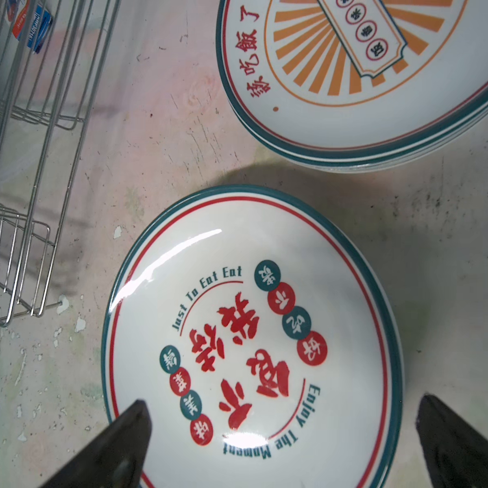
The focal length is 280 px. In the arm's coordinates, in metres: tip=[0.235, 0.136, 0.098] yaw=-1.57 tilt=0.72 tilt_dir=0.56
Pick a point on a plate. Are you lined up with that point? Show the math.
Plate: pixel (251, 338)
Going straight down, the gripper lands at: (327, 366)
Gap right in the picture ≈ -0.050 m
Gap up in the picture ≈ 0.011 m
Picture right, in the arm's axes = (cos(yaw), sin(yaw)) = (cos(-1.57), sin(-1.57)) = (0.001, -1.000)
Picture up, in the arm's axes = (-sin(yaw), cos(yaw)) = (1.000, 0.001)
Move = gap right × picture right + gap up × picture up = -0.050 × (0.001, -1.000) + 0.011 × (1.000, 0.001) = (0.011, 0.050) m
New position = tip + move = (0.235, 0.136) + (0.011, 0.050) = (0.246, 0.186) m
Length of the move = √(0.011² + 0.050²) = 0.051 m
Lined up (within 0.02 m)? 0.051 ≥ 0.02, so no
